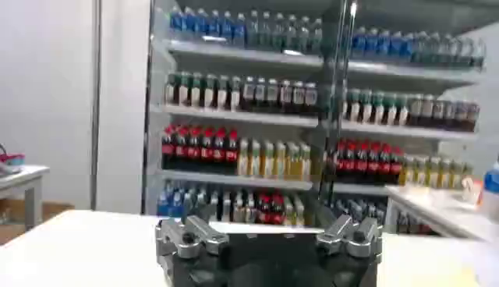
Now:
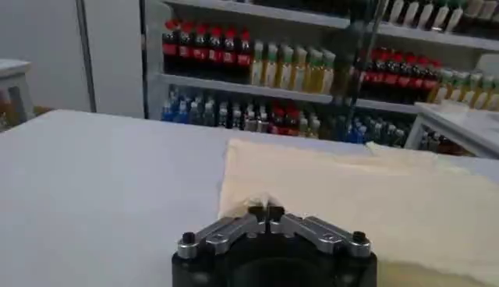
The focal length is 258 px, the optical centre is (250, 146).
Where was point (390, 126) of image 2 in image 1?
[370, 207]
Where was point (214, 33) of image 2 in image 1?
[206, 135]
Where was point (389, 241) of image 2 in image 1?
out of view
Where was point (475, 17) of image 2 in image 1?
[420, 114]
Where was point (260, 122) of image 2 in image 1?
[248, 210]
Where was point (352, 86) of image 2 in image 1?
[327, 174]
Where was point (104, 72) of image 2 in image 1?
[108, 168]
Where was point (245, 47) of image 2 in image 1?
[233, 145]
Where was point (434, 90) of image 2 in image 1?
[402, 173]
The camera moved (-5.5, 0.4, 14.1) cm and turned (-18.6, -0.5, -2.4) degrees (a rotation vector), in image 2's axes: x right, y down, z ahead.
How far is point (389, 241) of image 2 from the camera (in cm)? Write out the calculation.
Same point in image 1: out of view, so can't triangulate
Depth ~ 33.2 cm
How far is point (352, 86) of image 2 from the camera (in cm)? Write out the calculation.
Same point in image 1: (327, 174)
Lens distortion: small
With the camera's turn undone = (327, 174) rotated by (18.6, 0.5, 2.4) degrees = (331, 93)
Parallax in x = 331 - 352 = -21 px
Pixels from centre = 331 - 250 = 81 px
Depth = (focal length * move right - pixels from centre * move ahead) / parallax = (258 * (-5.5) - 81 * 14.1) / (-21) = (-1419 - 1142.1) / (-21) = -2561.1 / (-21) = 122.0 cm
